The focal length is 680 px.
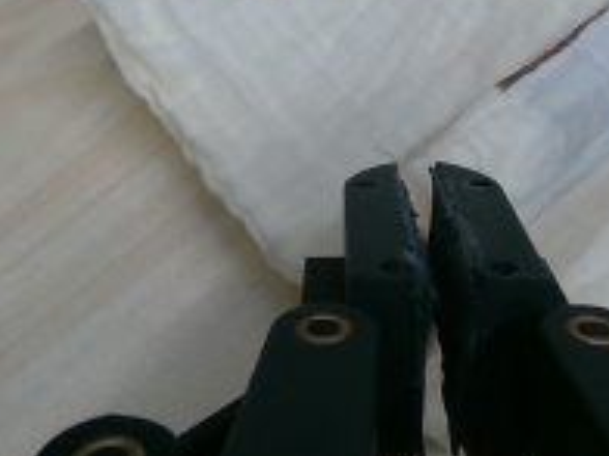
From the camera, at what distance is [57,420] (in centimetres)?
13.0

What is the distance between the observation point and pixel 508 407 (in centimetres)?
7.8

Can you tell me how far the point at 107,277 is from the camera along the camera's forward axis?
142mm

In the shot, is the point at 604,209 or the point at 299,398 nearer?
the point at 299,398

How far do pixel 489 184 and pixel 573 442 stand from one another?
0.044 meters

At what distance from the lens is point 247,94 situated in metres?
0.150

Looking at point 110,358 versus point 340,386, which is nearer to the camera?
point 340,386

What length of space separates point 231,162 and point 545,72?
73 mm

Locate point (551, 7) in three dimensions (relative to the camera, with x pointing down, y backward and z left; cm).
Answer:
(-5.6, -16.4, -6.3)

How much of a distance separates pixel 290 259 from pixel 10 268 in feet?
0.191

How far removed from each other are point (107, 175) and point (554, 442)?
0.373 feet

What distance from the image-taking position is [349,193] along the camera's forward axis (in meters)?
0.095

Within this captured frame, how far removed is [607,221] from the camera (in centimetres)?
14.6

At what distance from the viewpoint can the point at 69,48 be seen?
6.60 inches

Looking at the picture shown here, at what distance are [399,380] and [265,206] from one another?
2.46 inches

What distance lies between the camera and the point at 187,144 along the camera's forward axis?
148 mm

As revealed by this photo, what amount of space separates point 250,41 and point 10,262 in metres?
0.071

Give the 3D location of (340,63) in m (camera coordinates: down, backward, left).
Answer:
(-0.039, -0.158, -0.009)

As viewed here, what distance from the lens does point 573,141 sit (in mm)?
143

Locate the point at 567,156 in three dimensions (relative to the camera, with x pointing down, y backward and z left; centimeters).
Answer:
(-1.6, -14.2, -5.7)

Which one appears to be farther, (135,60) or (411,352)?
(135,60)
